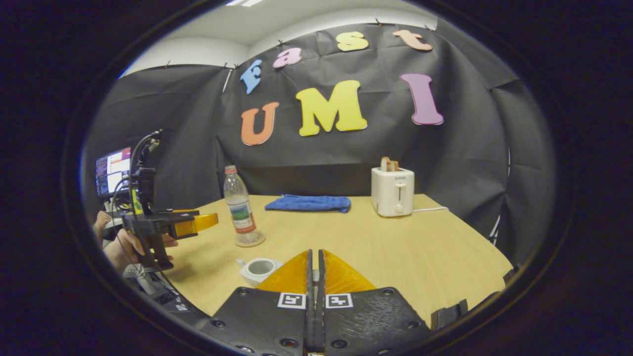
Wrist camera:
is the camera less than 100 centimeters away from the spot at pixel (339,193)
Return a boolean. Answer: True
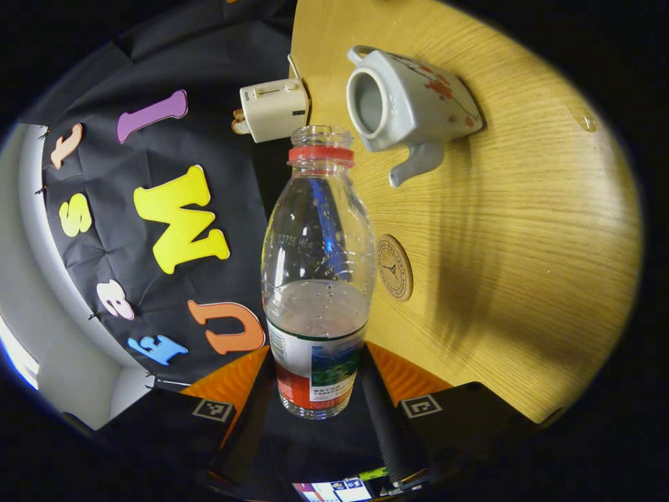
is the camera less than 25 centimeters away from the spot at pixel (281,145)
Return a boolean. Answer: False
